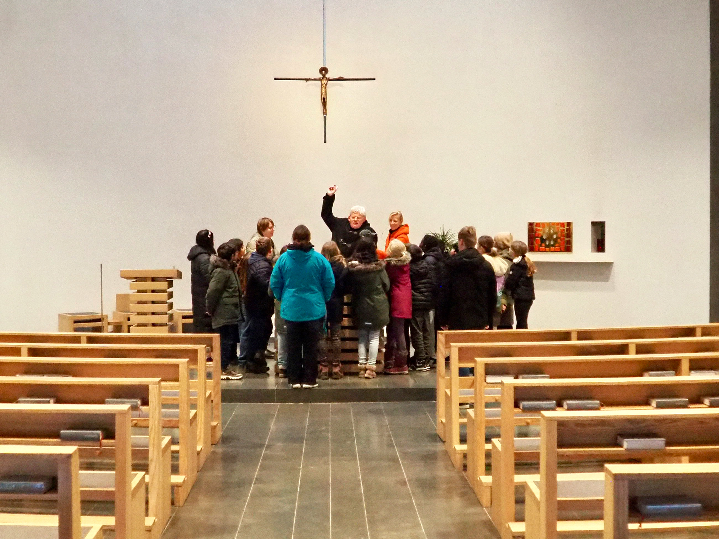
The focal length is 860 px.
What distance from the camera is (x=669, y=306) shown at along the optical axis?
9783 millimetres

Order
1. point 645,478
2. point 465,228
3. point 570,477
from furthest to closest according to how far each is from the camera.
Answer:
point 465,228
point 570,477
point 645,478

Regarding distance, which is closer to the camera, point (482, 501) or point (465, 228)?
point (482, 501)

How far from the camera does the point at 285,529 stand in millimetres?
4027

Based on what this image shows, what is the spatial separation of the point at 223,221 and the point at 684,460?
6.88m

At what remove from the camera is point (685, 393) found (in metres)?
3.65

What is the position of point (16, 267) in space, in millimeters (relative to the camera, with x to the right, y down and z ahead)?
(-3871, -20, 9630)

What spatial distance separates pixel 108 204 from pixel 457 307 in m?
4.64

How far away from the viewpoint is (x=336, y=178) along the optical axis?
10501 millimetres

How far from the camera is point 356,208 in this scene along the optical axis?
27.3ft

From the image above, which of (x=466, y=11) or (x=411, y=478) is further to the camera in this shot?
(x=466, y=11)

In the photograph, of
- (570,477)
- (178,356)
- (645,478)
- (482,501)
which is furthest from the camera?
(178,356)

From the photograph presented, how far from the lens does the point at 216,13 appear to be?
10344 millimetres

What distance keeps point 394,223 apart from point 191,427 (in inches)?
164

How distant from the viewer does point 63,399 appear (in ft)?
12.2

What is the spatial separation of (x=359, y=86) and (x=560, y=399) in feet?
24.4

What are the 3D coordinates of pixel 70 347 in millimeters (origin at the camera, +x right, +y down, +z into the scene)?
(-1662, 447, 4927)

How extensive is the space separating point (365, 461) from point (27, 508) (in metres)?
1.97

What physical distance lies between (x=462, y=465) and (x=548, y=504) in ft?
6.67

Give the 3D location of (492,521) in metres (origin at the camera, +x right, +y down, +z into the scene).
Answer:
(0.63, 1.19, 4.12)

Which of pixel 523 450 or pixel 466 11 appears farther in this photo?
pixel 466 11

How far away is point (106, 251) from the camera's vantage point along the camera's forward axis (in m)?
10.0

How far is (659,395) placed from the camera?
3.63 meters
